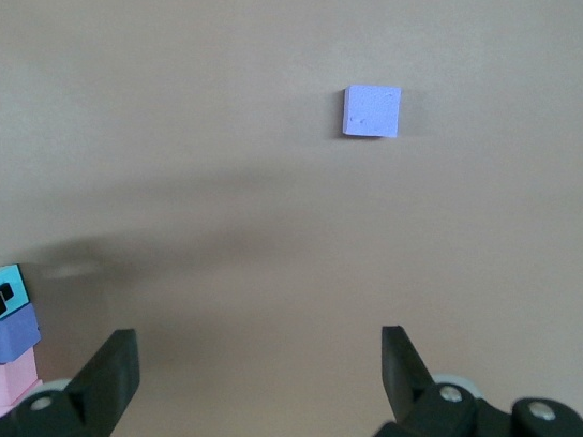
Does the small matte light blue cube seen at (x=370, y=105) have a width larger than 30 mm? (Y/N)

Y.

